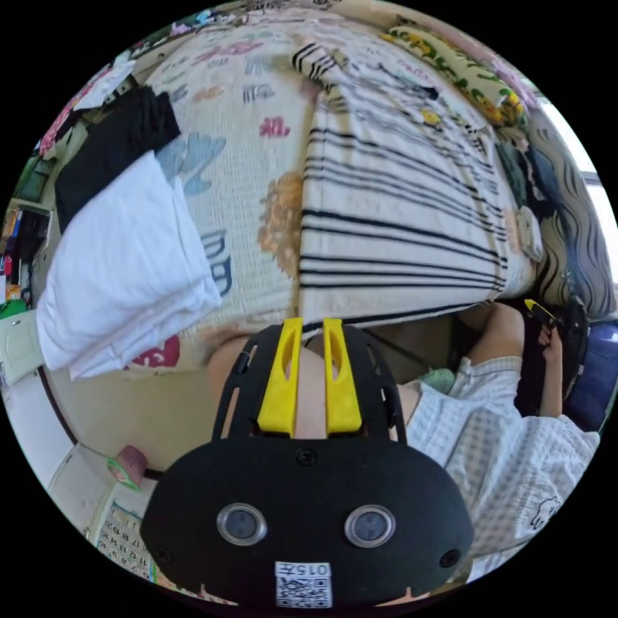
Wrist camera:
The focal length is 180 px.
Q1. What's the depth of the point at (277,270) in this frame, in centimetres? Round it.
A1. About 29 cm

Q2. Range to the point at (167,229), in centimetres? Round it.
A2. About 17 cm

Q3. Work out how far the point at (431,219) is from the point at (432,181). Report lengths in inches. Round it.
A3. About 5 in

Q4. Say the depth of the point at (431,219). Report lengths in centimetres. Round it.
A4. About 34 cm

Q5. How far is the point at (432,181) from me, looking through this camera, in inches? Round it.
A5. About 13 in

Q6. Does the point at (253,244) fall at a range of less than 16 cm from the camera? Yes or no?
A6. No

